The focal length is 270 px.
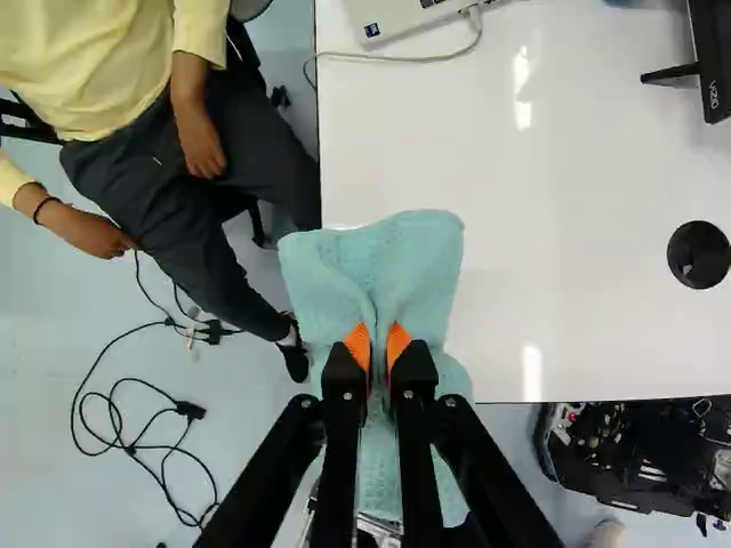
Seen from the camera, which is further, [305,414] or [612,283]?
[612,283]

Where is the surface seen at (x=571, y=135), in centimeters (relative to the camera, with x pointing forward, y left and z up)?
(35.7, -25.9, 19.9)

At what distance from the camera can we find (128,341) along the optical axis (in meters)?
1.25

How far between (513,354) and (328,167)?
0.36 metres

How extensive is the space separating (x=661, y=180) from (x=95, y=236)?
95.6 cm

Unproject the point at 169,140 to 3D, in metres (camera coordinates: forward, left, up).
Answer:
(0.557, 0.431, 0.300)

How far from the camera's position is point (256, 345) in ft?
3.94

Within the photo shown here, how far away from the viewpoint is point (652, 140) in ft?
1.15

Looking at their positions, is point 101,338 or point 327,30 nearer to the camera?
point 327,30

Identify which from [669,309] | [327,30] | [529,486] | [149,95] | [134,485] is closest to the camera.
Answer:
[669,309]

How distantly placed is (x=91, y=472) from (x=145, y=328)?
0.79 m

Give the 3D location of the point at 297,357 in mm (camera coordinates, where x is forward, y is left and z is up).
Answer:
(1123, 326, -301)

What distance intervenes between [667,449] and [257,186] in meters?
1.39

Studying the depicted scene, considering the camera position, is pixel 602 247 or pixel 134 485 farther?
pixel 134 485

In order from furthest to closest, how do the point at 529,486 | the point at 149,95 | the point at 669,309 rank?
the point at 529,486, the point at 149,95, the point at 669,309

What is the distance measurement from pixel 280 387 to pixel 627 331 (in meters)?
1.19

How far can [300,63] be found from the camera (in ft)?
3.80

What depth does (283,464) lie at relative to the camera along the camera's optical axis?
0.327 ft

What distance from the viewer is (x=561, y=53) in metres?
0.36

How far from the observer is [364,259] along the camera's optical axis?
219 mm

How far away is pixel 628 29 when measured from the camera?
35.2cm

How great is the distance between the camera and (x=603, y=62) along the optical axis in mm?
355

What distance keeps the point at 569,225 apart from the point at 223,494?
5.385ft
